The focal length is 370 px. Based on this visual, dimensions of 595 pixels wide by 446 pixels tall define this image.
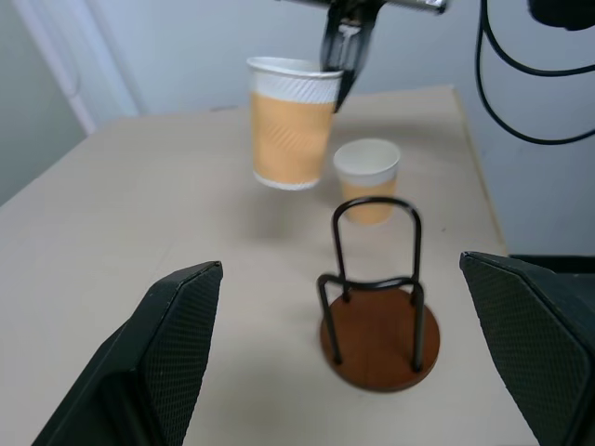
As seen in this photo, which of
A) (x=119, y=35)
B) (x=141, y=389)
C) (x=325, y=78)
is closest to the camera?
(x=141, y=389)

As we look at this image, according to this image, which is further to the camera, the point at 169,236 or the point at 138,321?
the point at 169,236

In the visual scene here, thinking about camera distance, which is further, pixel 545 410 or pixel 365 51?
pixel 365 51

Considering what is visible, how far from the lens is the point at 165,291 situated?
0.076 meters

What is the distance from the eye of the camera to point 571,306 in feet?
0.215

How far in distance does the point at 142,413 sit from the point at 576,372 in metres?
0.073

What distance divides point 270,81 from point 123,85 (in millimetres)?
775

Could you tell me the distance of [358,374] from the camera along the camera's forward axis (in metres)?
0.289

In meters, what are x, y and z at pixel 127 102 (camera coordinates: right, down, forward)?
(-0.427, -0.307, 0.915)

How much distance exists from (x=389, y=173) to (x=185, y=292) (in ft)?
1.072

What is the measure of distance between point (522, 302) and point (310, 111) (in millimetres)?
234

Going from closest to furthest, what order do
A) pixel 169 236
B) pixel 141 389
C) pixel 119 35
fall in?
pixel 141 389
pixel 169 236
pixel 119 35

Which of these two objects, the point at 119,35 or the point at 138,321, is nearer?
the point at 138,321

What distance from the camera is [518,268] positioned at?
0.080m

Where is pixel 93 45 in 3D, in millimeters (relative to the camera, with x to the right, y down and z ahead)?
(-475, -417, 843)

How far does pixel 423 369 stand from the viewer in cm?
28.3

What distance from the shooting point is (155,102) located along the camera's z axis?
2.963ft

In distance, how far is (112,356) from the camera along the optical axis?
61 millimetres

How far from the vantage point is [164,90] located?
34.68 inches

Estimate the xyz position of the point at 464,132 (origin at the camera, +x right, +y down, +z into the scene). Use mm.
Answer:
(240, -133, 526)

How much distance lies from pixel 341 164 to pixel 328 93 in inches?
5.02

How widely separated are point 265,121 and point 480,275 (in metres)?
0.232

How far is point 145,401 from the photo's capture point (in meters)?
0.061
